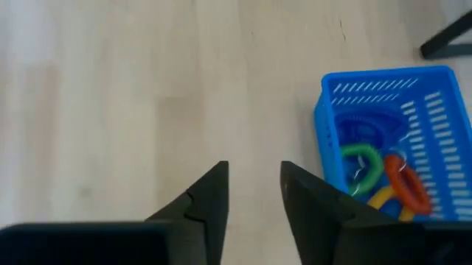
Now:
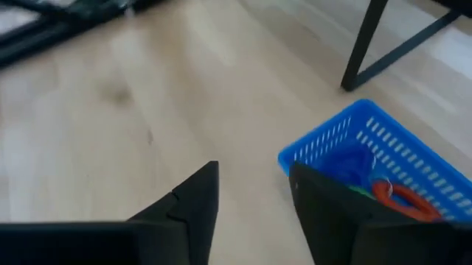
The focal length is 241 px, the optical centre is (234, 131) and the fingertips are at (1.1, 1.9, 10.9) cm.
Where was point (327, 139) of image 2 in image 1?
[376, 90]
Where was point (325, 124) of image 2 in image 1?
[387, 72]
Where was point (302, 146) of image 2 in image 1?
[350, 82]
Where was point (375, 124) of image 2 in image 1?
[436, 100]
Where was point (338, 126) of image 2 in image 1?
[397, 83]
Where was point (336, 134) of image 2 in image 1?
[388, 90]
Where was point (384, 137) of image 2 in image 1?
[435, 118]
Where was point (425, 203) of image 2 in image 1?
[422, 189]
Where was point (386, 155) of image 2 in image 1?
[419, 135]
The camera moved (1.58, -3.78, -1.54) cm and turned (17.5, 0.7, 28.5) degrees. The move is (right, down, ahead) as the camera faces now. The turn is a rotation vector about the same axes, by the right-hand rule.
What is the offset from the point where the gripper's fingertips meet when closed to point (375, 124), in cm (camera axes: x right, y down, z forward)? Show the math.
Match in image 1: (436, 100)
Lens distortion: small
Corrected for the turn = (436, 100) rotated by (-17.5, -0.7, -28.5) degrees = (402, 84)
Shift in y = 84 - 124 = -40 px
Pixels from centre = 84 - 131 = -47 px
Depth = (focal length · move down - pixels from centre · move ahead) / shift = (241 · (-3.78) - (-47) · (-1.54)) / (-40) = (-910.98 - 72.38) / (-40) = -983.36 / (-40) = 24.6 cm
Right of the camera = (x - centre x) · depth / focal length = (375 - 234) · 24.6 / 241 = 14.4 cm
Down from the camera = (y - centre y) · depth / focal length = (124 - 131) · 24.6 / 241 = -0.7 cm
From the fingertips = (right, down, depth) - fingertips = (14.4, -0.7, 24.6) - (1.1, 1.9, 10.9) = (13.3, -2.6, 13.7) cm
If I closed now, would that point be between the fingertips? no
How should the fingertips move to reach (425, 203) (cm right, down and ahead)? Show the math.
Match in image 1: (422, 189)
Lens distortion: small
Corrected for the turn = (422, 189) rotated by (-17.5, -0.7, -28.5) degrees = (452, 163)
Shift in y = 163 - 203 = -40 px
Pixels from centre = 163 - 131 = 32 px
Depth = (focal length · move down - pixels from centre · move ahead) / shift = (241 · (-3.78) - 32 · (-1.54)) / (-40) = (-910.98 - (-49.28)) / (-40) = -861.7 / (-40) = 21.5 cm
Right of the camera ≈ 17.3 cm
Down from the camera ≈ 6.6 cm
From the fingertips = (right, down, depth) - fingertips = (17.3, 6.6, 21.5) - (1.1, 1.9, 10.9) = (16.2, 4.7, 10.6) cm
If I closed now, would that point be between the fingertips? no
